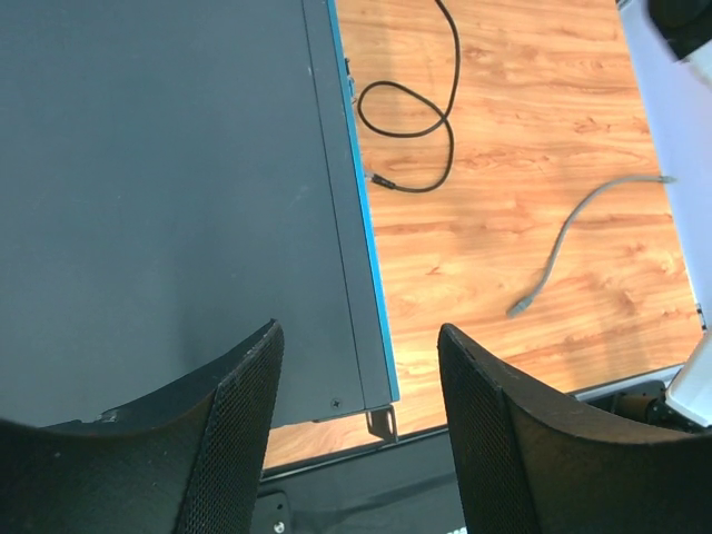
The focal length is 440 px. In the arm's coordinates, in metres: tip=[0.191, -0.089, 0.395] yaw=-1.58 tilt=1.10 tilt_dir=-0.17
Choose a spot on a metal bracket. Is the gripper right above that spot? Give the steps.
Metal bracket: at (379, 419)
Spot straight below the gripper: (315, 340)
Offset right in the picture ≈ 0.040 m
Offset up in the picture ≈ -0.042 m
Picture right, in the arm's axes = (cos(yaw), sin(yaw)) = (cos(-1.58), sin(-1.58)) = (-0.009, -1.000)
Picture up, in the arm's axes = (-sin(yaw), cos(yaw)) = (1.000, -0.009)
Move = offset right × picture right + offset up × picture up = 0.040 × (-0.009, -1.000) + (-0.042) × (1.000, -0.009) = (-0.042, -0.040) m
Goal = tip + move = (0.191, -0.089) + (-0.042, -0.040) = (0.149, -0.129) m
Length of the move = √((-0.042)² + (-0.040)²) = 0.058 m
Lined up (within 0.02 m)? 0.058 ≥ 0.02, so no
